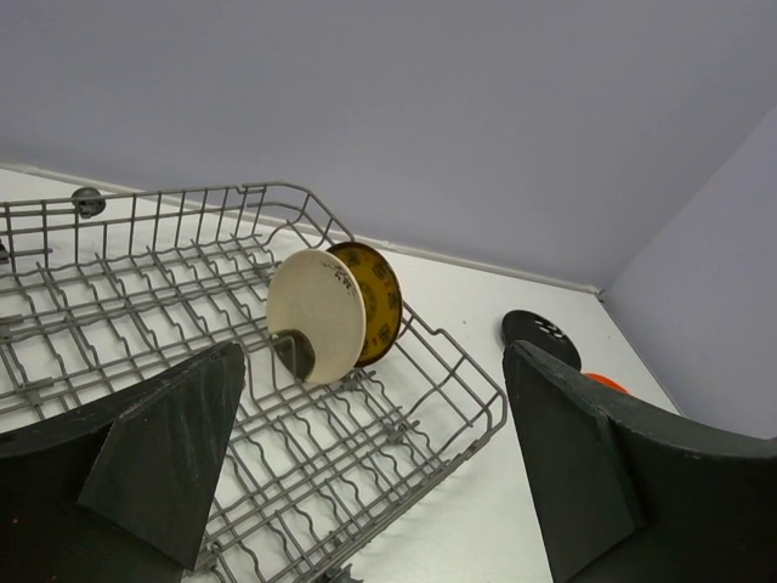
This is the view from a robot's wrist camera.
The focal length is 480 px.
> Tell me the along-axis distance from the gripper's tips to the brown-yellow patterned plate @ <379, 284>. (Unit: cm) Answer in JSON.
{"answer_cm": 28.0}
